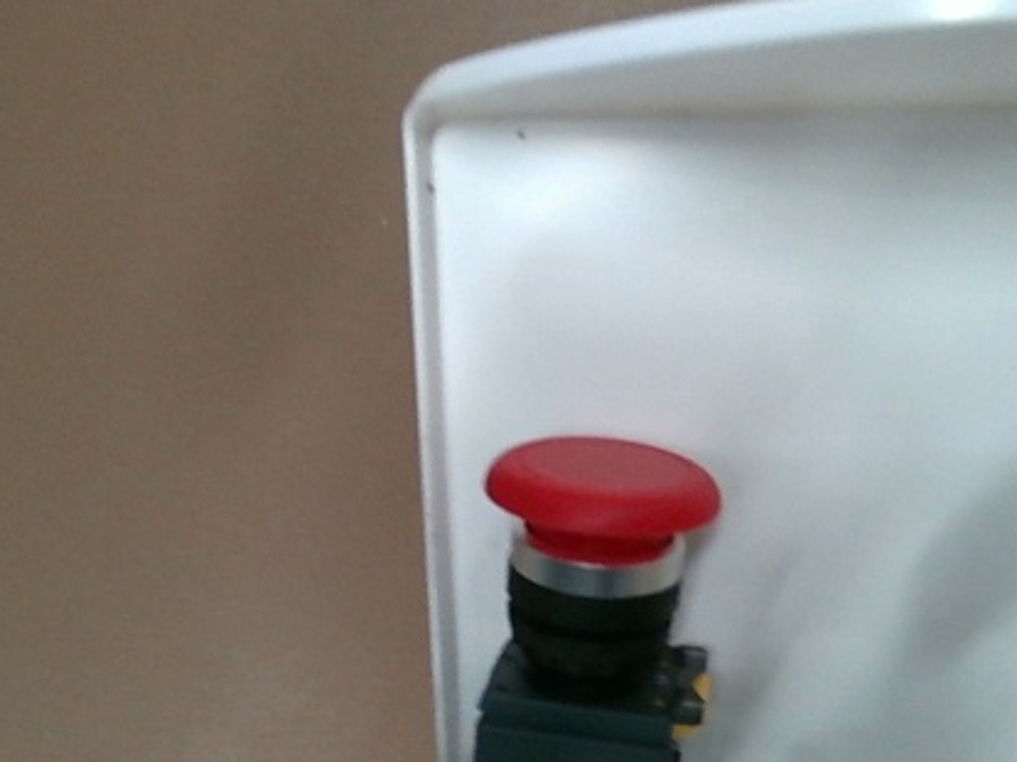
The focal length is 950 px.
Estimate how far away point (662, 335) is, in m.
0.22
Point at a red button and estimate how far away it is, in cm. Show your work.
Location: (598, 500)
Edges: (497, 501), (718, 501)
Size in the image = 718 − 497 = 221 px
Physical size ≈ 4.9 cm
Distance = focal length × physical size ÷ size in the image = 950 × 4.9 ÷ 221 = 21.1 cm
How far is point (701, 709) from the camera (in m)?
0.22
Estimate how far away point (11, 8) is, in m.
0.30
